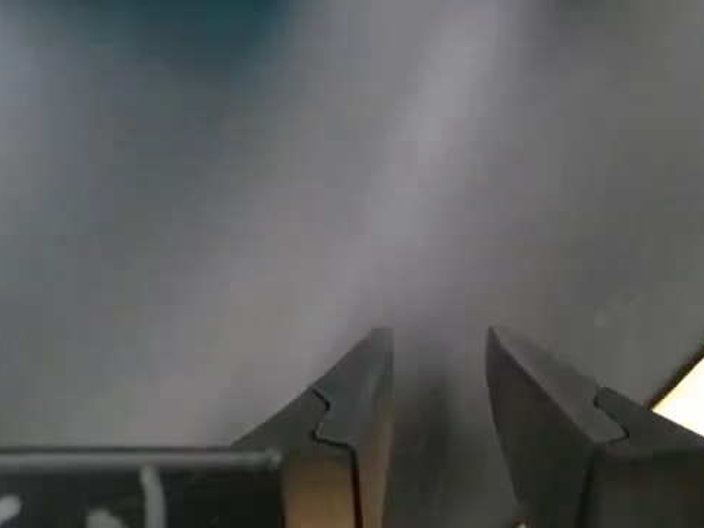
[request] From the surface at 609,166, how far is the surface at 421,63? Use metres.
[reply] 0.074
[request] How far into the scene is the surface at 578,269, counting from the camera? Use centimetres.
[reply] 14.5
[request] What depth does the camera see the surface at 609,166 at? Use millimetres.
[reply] 154
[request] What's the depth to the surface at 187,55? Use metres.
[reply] 0.170
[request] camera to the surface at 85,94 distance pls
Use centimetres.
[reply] 16.7
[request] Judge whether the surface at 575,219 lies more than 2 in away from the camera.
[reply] yes
